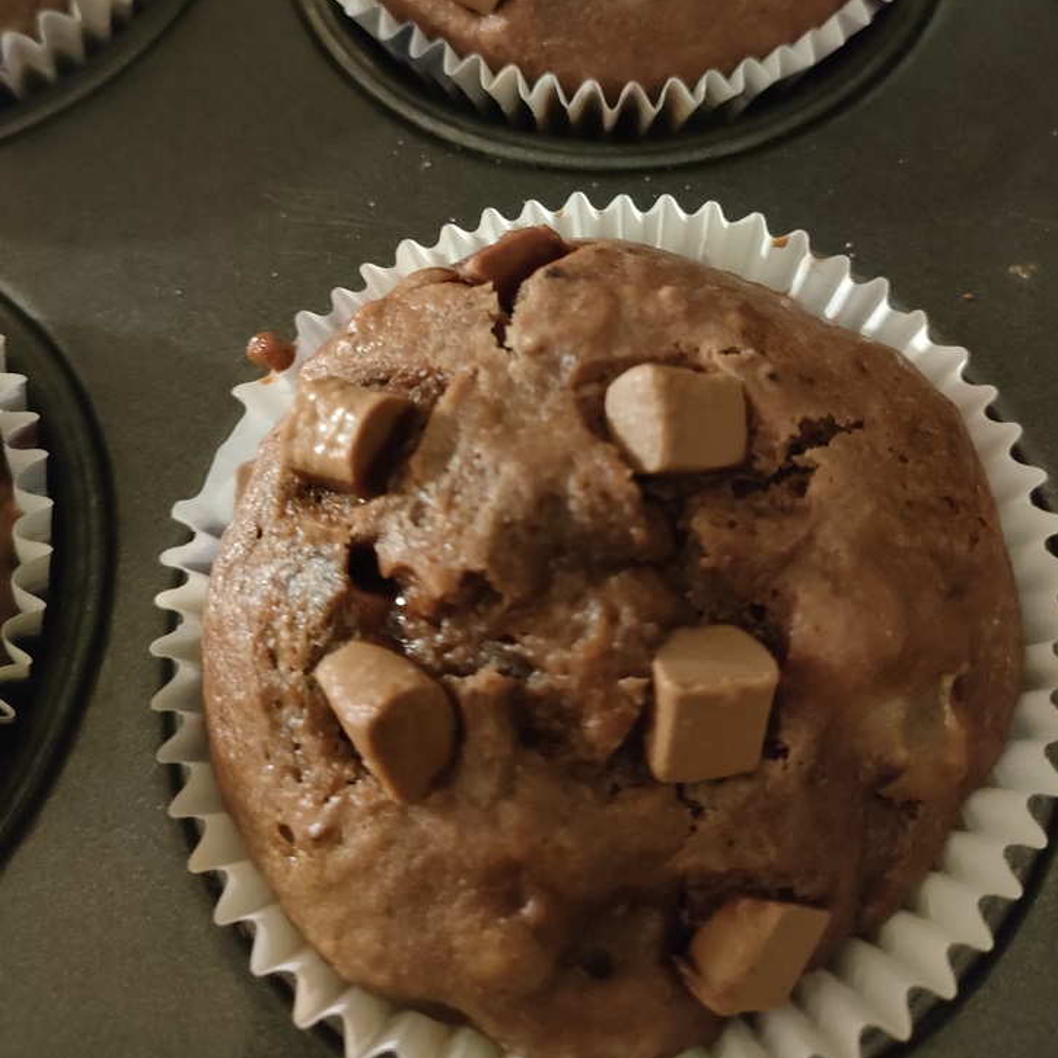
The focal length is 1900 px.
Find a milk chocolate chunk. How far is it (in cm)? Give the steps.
Position in the image: (391, 716)
Edge pixels: (344, 644), (433, 783)
Size in the image = √((433 − 344)² + (783 − 644)²) = 165 px
Actual size ≈ 1.2 cm
Depth = focal length × actual size / size in the image = 1900 × 1.2 / 165 = 13.8 cm
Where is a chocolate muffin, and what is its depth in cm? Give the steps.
Position in the image: (602, 644)
Edge pixels: (309, 936), (901, 359)
Size in the image = √((901 − 309)² + (936 − 359)²) = 827 px
Actual size ≈ 6.5 cm
Depth = focal length × actual size / size in the image = 1900 × 6.5 / 827 = 14.9 cm
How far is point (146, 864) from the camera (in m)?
0.16
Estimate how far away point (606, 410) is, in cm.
15.1
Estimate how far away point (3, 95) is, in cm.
20.4
